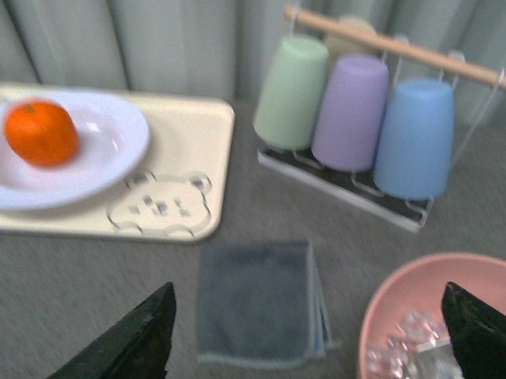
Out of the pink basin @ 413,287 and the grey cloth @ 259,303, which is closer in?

The pink basin is closer.

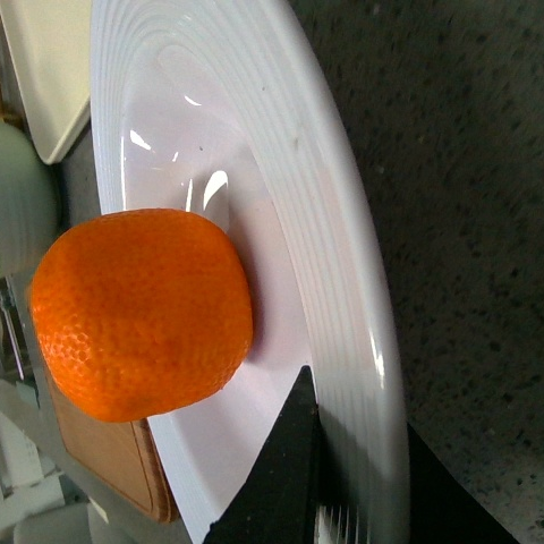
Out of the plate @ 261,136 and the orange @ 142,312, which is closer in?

The plate is closer.

